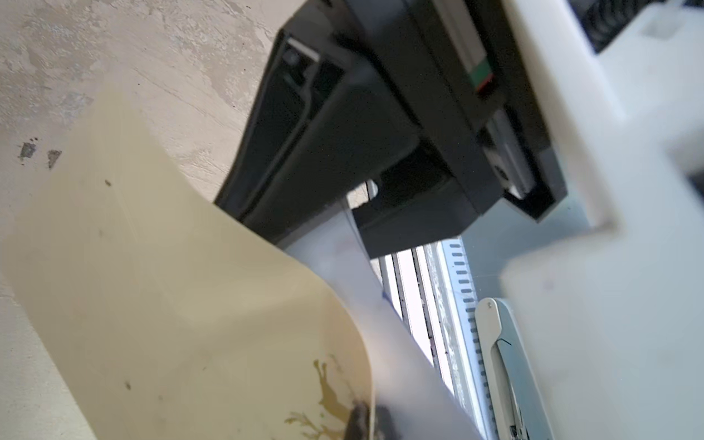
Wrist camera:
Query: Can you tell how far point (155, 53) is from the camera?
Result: 371 millimetres
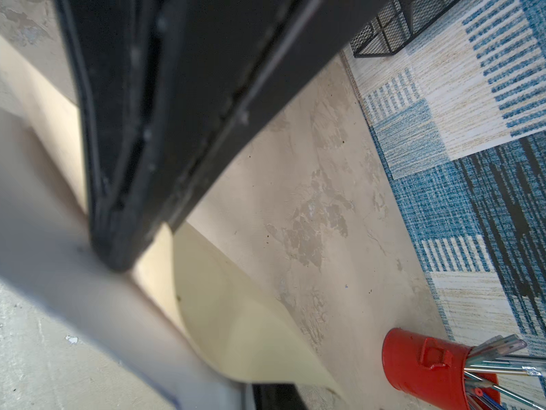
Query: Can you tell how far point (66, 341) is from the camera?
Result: 208 millimetres
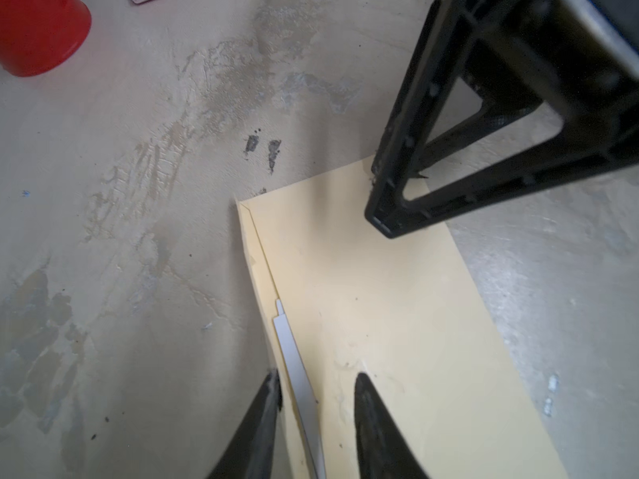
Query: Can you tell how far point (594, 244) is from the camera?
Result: 133 millimetres
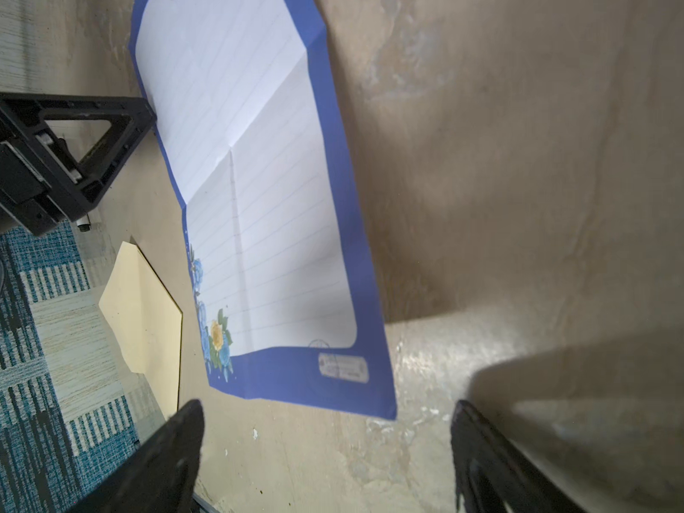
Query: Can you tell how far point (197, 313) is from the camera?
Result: 236 millimetres
